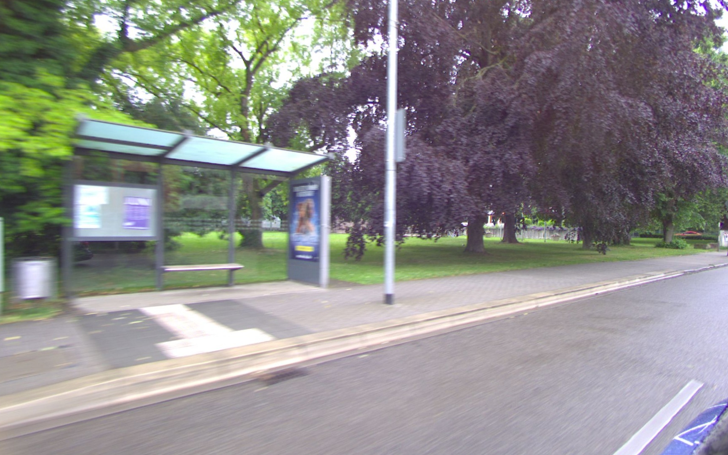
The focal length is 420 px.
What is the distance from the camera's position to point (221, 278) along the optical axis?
388 inches

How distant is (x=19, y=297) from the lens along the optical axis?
5.62 m

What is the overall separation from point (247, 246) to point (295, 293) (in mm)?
11939

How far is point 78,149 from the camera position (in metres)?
7.17

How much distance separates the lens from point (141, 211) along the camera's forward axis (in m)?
7.86

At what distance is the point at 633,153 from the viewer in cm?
1286

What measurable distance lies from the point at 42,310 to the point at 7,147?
229 cm

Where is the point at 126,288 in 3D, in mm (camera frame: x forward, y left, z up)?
(7925, 4592, -1128)

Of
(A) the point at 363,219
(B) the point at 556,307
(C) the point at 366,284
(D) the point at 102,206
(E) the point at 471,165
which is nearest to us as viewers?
(D) the point at 102,206

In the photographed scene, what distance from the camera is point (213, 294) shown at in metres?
7.72

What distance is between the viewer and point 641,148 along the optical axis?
13.6m

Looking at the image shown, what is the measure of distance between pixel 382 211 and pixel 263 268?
14.3 ft

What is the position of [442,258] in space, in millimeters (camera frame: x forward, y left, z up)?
(17858, -3343, -1250)

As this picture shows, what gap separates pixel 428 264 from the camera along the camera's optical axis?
14.9 m

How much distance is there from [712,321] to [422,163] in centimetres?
696

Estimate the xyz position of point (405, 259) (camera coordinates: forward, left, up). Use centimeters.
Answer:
(1720, -169, -126)

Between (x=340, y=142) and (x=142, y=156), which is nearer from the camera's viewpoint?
(x=142, y=156)

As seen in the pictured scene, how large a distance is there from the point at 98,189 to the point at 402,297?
5.90 metres

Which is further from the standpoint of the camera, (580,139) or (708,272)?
(708,272)

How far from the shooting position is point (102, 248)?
1083 centimetres

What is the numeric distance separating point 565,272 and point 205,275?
430 inches

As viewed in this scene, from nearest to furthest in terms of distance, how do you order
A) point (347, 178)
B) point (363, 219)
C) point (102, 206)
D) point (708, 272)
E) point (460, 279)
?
1. point (102, 206)
2. point (460, 279)
3. point (347, 178)
4. point (363, 219)
5. point (708, 272)

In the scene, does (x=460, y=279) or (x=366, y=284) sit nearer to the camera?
(x=366, y=284)
